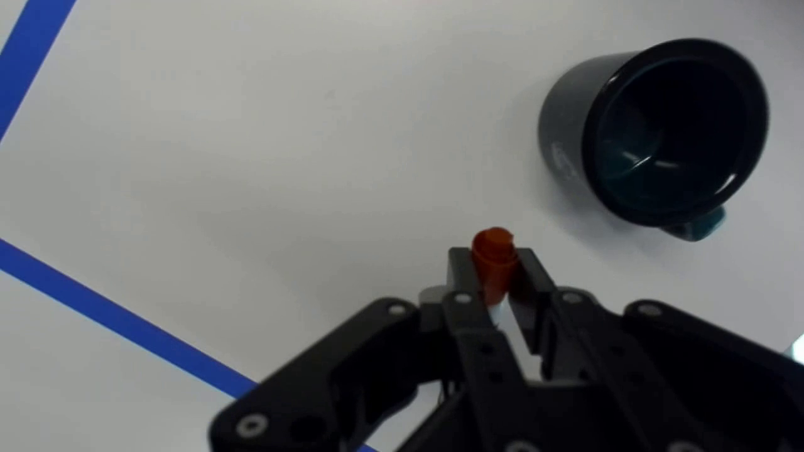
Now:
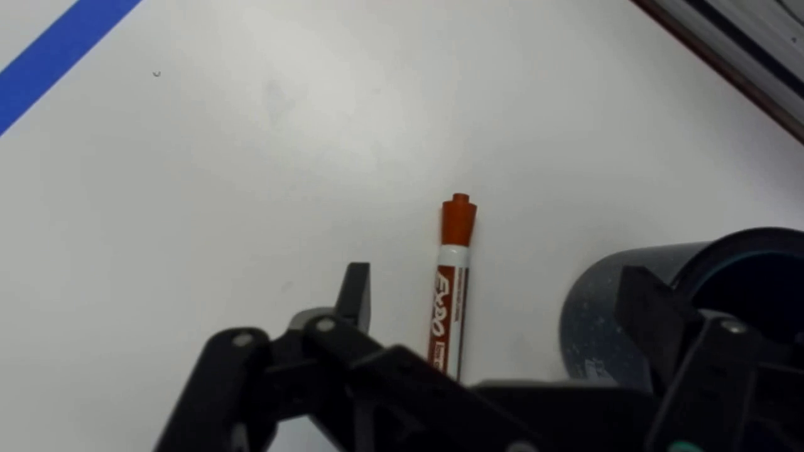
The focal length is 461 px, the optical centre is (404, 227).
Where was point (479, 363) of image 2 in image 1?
[473, 151]
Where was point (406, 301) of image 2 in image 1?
[418, 105]
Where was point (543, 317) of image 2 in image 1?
[525, 116]
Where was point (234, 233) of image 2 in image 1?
[282, 53]
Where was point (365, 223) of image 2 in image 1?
[385, 41]
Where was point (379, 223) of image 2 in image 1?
[395, 42]
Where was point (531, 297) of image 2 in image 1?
[517, 100]
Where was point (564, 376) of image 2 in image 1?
[537, 160]
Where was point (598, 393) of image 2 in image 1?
on the gripper
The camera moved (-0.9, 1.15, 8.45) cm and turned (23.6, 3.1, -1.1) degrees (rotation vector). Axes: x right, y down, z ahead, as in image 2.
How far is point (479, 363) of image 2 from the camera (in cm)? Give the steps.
Match in image 1: (473, 151)
Lens distortion: small
With the camera's turn undone = (473, 151) rotated by (-23.6, -3.1, 1.1) degrees = (448, 345)
Parallax in x = 448 − 479 = -31 px
Pixels from centre = 448 − 404 = 44 px
Depth = (focal length × move right − pixels from centre × move ahead) ÷ parallax = (461 × (-0.9) − 44 × 8.45) ÷ (-31) = (-414.9 − 371.8) ÷ (-31) = -786.7 ÷ (-31) = 25.4 cm
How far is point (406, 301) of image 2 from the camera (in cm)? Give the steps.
Match in image 1: (418, 105)
Lens distortion: small
With the camera's turn undone = (418, 105) rotated by (-23.6, -3.1, 1.1) degrees = (393, 298)
Parallax in x = 393 − 406 = -13 px
Pixels from centre = 393 − 404 = -11 px
Depth = (focal length × move right − pixels from centre × move ahead) ÷ parallax = (461 × (-0.9) − (-11) × 8.45) ÷ (-13) = (-414.9 − (-92.95)) ÷ (-13) = -321.95 ÷ (-13) = 24.8 cm
